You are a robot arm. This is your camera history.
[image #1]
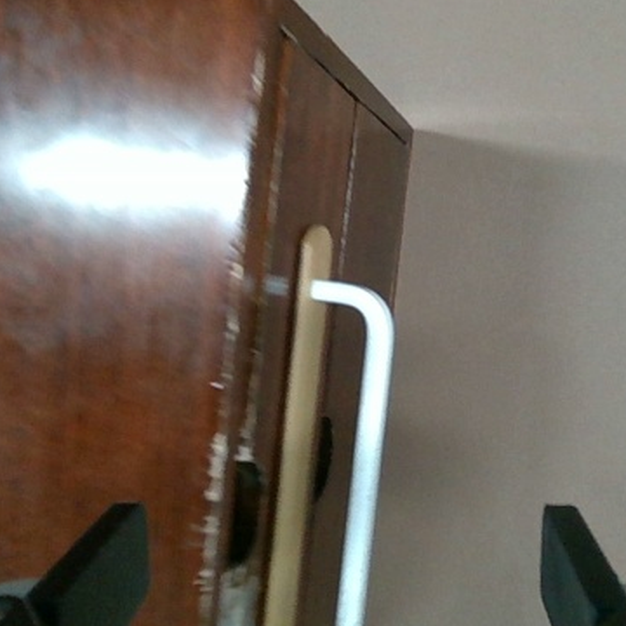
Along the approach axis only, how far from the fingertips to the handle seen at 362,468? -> 81 mm
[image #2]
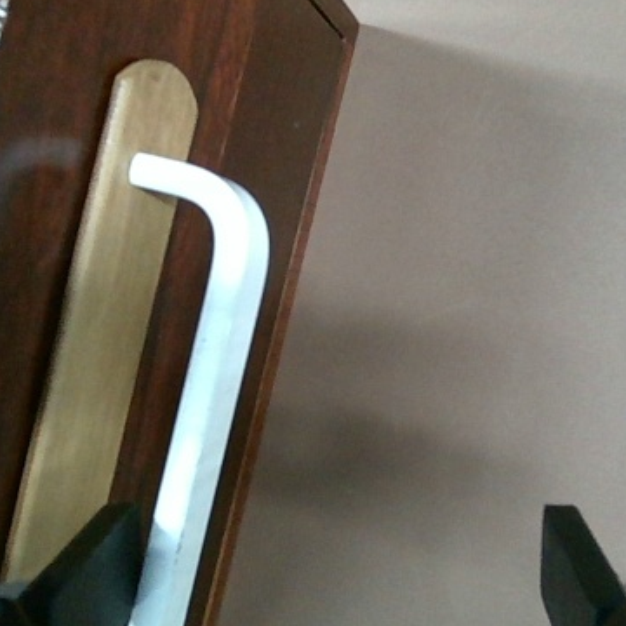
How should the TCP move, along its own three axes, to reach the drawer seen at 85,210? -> 51 mm to the left, 80 mm up and 21 mm back
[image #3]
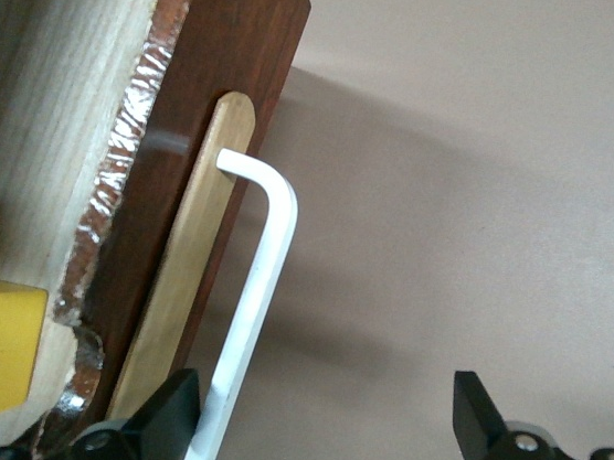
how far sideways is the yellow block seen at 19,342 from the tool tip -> 151 mm to the left
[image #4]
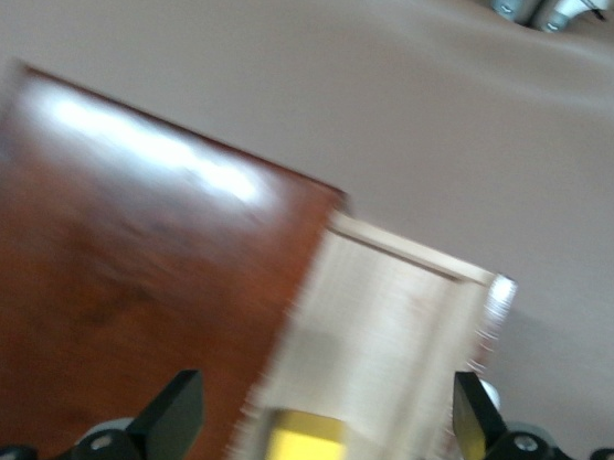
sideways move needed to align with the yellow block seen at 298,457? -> 32 mm to the left
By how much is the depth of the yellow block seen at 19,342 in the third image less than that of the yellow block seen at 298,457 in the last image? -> 118 mm
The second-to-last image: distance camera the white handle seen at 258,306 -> 143 mm
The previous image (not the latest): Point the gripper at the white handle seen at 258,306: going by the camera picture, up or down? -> up
